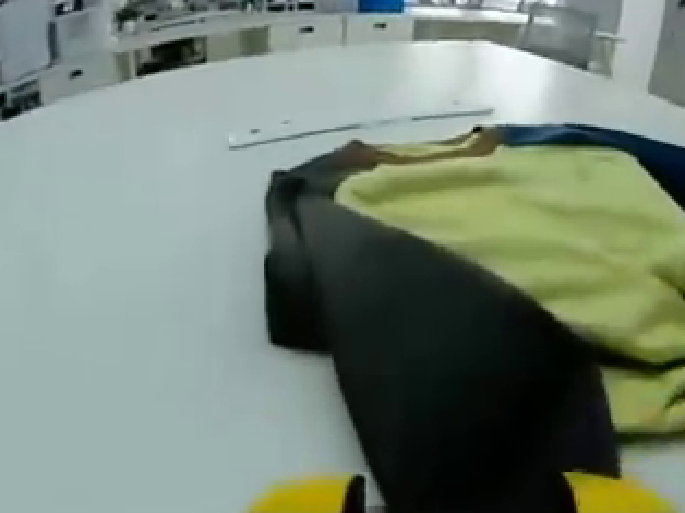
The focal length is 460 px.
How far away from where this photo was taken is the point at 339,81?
0.635 metres

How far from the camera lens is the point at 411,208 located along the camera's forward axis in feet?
0.917

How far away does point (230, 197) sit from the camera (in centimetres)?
32.7

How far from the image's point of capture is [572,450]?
11.8 centimetres

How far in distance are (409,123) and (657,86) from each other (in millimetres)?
4713

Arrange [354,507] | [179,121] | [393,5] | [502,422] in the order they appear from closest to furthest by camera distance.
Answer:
1. [354,507]
2. [502,422]
3. [179,121]
4. [393,5]

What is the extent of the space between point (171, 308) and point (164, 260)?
49 millimetres

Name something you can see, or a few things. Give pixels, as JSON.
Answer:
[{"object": "garment", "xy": [481, 341]}]

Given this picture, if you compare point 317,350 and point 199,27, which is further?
point 199,27

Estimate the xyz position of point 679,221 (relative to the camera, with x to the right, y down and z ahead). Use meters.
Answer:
(0.204, -0.026, 0.229)

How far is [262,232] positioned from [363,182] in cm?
7.2

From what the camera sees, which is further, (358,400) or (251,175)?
(251,175)

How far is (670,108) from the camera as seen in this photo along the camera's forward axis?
58.7 cm

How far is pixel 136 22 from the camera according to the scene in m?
4.560

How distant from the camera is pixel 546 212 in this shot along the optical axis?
26.9 centimetres

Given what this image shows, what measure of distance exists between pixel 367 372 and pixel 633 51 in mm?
4292

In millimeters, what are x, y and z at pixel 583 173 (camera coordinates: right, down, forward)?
(176, -65, 306)

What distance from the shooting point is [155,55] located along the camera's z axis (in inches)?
161.18
